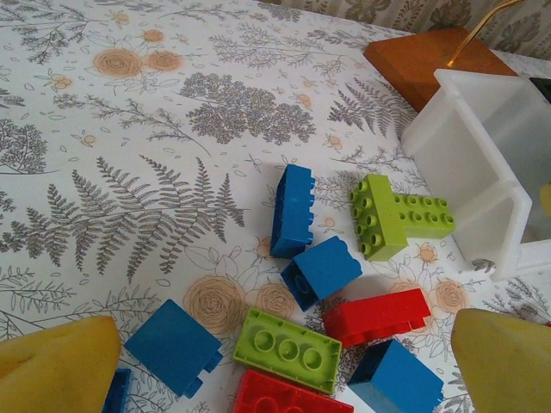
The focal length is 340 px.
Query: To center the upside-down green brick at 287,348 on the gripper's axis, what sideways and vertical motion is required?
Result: Right: 0.3 centimeters, down: 9.8 centimeters.
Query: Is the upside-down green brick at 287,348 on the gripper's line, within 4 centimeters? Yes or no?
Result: No.
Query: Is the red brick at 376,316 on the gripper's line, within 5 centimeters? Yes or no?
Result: No.
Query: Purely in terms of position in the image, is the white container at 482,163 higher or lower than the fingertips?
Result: Higher.
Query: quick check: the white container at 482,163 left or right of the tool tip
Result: Right.
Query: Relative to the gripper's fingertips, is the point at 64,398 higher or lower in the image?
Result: Lower.
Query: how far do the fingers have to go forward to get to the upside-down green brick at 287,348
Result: Approx. 7.9 centimeters.
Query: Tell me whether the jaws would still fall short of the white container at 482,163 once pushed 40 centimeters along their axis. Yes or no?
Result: No.
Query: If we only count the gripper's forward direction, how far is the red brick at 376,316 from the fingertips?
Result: Approx. 9.0 centimeters.
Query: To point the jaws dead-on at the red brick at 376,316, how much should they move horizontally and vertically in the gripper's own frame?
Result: Right: 6.0 centimeters, down: 8.2 centimeters.
